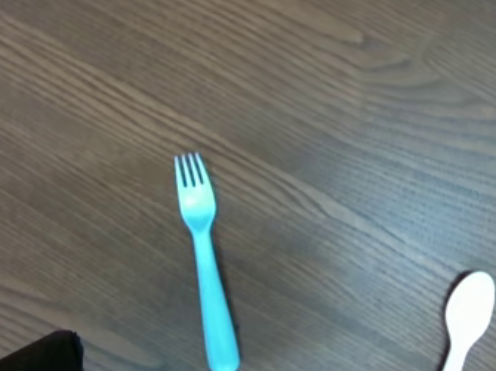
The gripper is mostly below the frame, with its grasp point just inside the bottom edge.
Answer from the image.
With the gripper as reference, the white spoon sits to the right.
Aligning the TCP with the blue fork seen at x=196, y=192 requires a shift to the left.
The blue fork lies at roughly 34 centimetres from the camera.
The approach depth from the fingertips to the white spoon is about 20 centimetres.
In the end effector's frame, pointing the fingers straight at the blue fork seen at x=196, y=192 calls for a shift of 9 centimetres to the left and 8 centimetres down.
